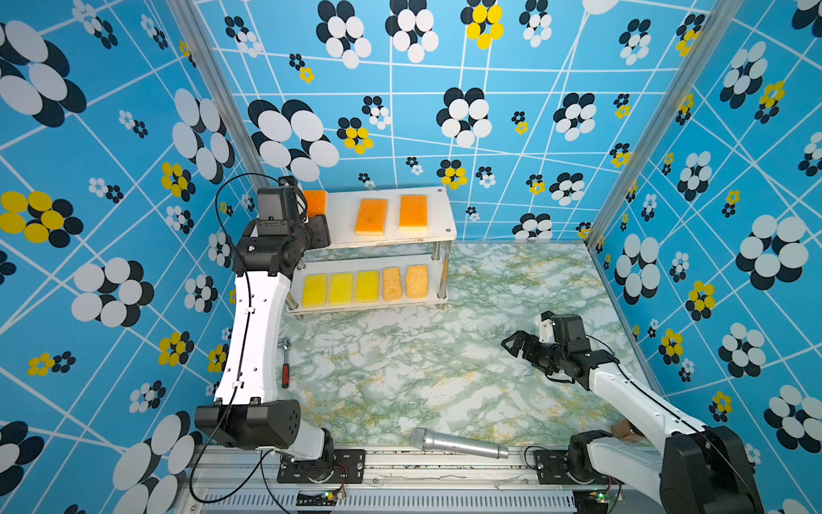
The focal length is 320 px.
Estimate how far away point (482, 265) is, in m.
1.16
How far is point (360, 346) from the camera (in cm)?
95.7
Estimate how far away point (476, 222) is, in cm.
120.1
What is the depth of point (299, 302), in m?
0.97
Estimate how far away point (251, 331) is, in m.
0.43
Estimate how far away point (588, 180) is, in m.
1.06
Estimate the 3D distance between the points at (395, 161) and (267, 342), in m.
0.75
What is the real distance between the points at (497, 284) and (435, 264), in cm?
23.1
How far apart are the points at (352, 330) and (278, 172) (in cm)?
57.3
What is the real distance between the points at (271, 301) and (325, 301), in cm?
53.6
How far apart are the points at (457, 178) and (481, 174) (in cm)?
8.2
